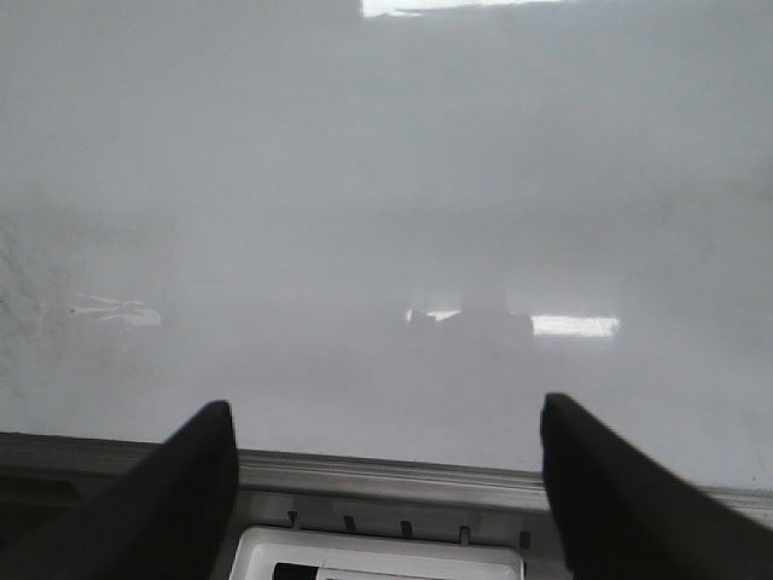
Measured left/right from the fingertips, the tray at (376, 550) sits 8 mm left.
The forward distance from the fingertips along the approach axis to the tray at (376, 550) is 223 mm.
